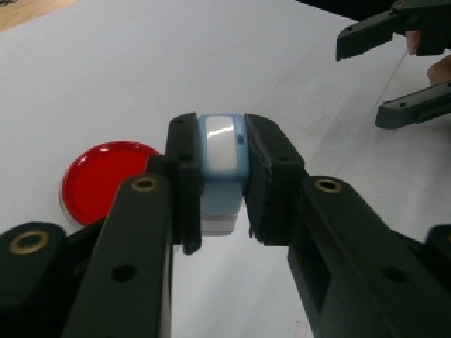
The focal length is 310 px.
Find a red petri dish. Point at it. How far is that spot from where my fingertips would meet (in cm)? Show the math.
Where the fingertips would meet: pixel (212, 155), depth ≈ 10.8 cm
Red petri dish: pixel (114, 161), depth ≈ 22.7 cm
Ahead = object depth - fingertip depth = 22.7 - 10.8 = 11.9 cm
Right of the fingertips ≈ -6.7 cm
Down from the fingertips ≈ -0.1 cm
Distance = √(ahead² + right² + down²) = √(11.9² + (-6.7)² + (-0.1)²) = 13.7 cm
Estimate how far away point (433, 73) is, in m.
0.25
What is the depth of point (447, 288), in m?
0.06
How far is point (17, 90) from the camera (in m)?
0.29
